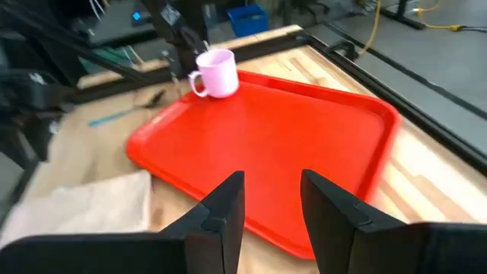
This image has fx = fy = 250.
Determine the physical width of the mug. Answer in millimetres. A rough figure will do. -> The real width of the mug is roughly 109mm.
Roughly how far is the mug seen at [215, 61] from the tray seen at [290, 126] in the actual scene in millimetres? A rough figure will do. -> The direct distance between the mug seen at [215, 61] and the tray seen at [290, 126] works out to 248mm.
closer to camera: the tray or the mug? -> Between the tray and the mug, the one more in the foreground is the tray.
